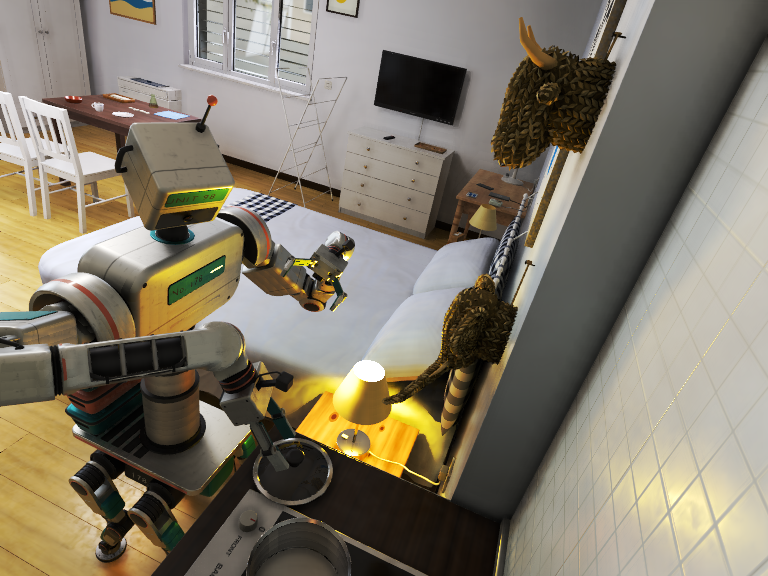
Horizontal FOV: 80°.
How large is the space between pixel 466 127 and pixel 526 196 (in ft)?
6.674

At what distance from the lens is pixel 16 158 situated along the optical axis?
348.6cm

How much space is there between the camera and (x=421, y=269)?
279.6cm

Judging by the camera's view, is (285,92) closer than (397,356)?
No

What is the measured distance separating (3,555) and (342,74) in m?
4.504

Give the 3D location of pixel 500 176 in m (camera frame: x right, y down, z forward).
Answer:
(1.119, -1.071, 4.414)

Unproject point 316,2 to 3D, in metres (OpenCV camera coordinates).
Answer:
(-0.672, -2.842, 4.573)

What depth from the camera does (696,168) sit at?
0.632m

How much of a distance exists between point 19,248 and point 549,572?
12.646ft

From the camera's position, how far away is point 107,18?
17.685 feet

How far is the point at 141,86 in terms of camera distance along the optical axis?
5346mm

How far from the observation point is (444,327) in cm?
111.2

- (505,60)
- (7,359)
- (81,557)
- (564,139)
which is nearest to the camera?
(7,359)

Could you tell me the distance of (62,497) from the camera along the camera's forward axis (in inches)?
70.98

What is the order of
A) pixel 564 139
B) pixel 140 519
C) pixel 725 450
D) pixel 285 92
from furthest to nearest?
pixel 285 92
pixel 140 519
pixel 564 139
pixel 725 450

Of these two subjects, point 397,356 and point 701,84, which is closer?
point 701,84

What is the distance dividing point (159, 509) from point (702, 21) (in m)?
1.640

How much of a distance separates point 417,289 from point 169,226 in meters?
1.529

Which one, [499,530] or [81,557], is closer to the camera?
[499,530]

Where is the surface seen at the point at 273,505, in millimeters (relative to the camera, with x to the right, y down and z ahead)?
(-234, 460, 973)

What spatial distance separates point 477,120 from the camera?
445.3cm

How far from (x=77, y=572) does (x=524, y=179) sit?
14.243 ft

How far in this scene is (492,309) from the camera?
104.4cm
